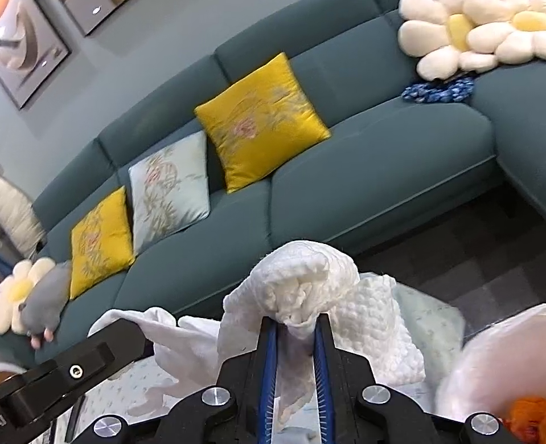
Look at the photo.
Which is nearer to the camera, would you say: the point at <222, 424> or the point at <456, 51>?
the point at <222, 424>

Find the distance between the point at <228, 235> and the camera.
110.1cm

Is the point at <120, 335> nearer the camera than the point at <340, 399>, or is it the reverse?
the point at <340, 399>

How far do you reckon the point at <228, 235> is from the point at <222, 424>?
103.9cm

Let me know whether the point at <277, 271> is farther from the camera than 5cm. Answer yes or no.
yes

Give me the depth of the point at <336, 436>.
6.3cm

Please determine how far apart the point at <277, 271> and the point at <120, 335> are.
7.5cm

